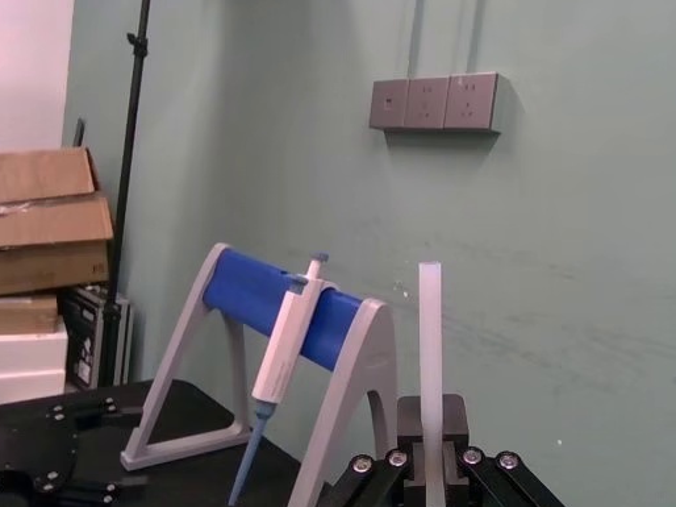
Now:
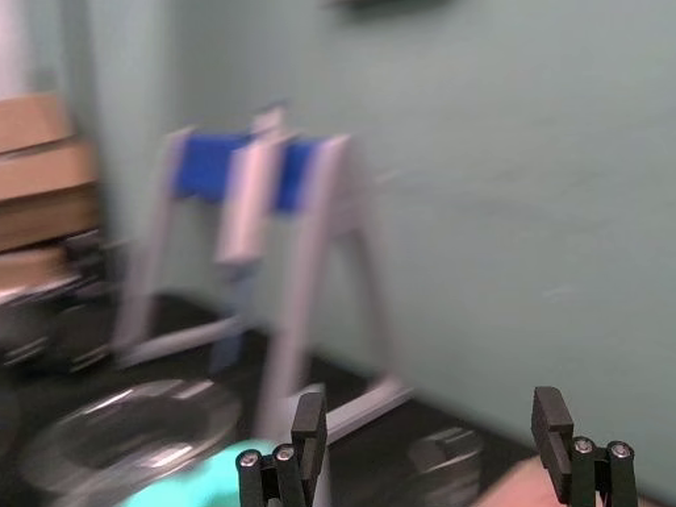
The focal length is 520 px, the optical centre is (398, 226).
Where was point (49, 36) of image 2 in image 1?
[99, 93]
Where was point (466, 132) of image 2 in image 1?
[486, 272]
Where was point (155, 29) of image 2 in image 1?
[202, 111]
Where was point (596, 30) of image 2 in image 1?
[621, 206]
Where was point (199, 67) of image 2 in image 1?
[237, 154]
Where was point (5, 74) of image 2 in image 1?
[50, 119]
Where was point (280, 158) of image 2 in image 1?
[310, 307]
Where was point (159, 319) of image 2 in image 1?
[160, 415]
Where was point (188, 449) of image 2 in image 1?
out of view
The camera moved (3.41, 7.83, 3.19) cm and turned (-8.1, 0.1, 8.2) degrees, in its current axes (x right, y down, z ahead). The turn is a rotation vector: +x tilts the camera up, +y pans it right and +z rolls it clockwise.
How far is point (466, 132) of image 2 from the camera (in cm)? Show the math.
Match in image 1: (486, 272)
Lens distortion: small
Corrected for the turn = (486, 272) rotated by (8.1, -0.1, -8.2) degrees = (485, 186)
Disparity in y = 186 − 132 = 54 px
Pixels from centre = 186 − 226 = -40 px
Depth = (focal length × move down − pixels from centre × move ahead) / disparity = (520 × 7.83 − (-40) × 3.19) / 54 = (4071.6 − (-127.6)) / 54 = 4199.2 / 54 = 77.8 cm
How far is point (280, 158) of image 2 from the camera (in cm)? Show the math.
Match in image 1: (310, 307)
Lens distortion: small
Corrected for the turn = (310, 307) rotated by (8.1, -0.1, -8.2) degrees = (317, 245)
Disparity in y = 245 − 158 = 87 px
Pixels from centre = 245 − 226 = 19 px
Depth = (focal length × move down − pixels from centre × move ahead) / disparity = (520 × 7.83 − 19 × 3.19) / 87 = (4071.6 − 60.61) / 87 = 4010.99 / 87 = 46.1 cm
